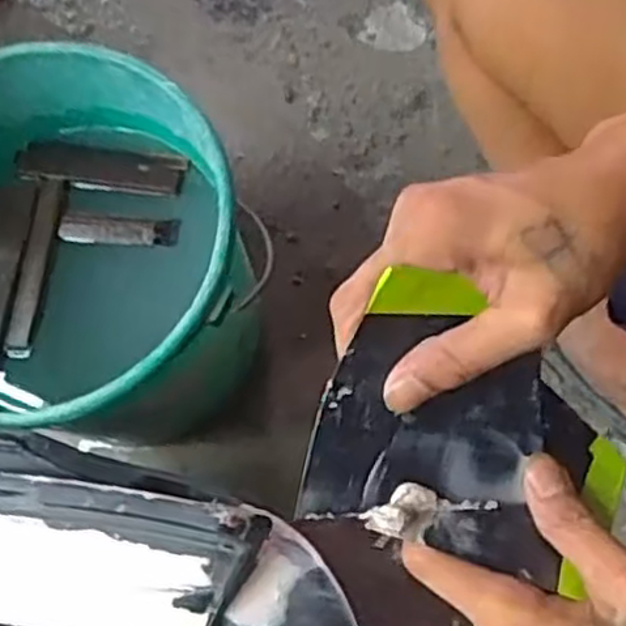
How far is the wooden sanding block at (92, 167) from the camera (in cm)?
67.9
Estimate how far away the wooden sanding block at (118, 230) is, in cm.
67.1
